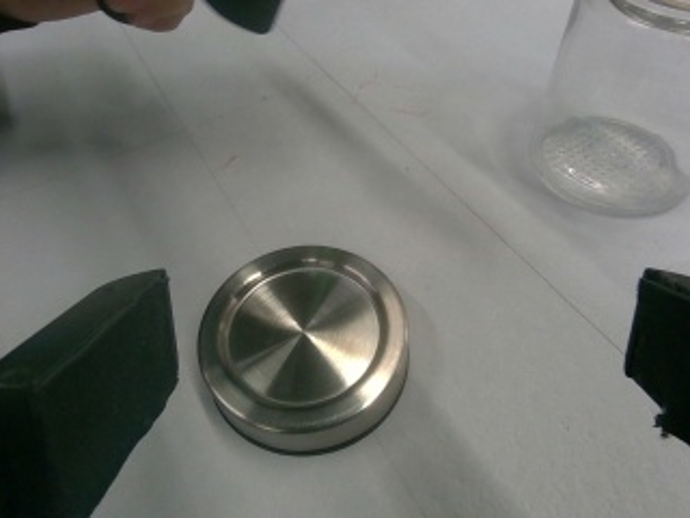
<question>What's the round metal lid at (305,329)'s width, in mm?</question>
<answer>About 69 mm across.</answer>
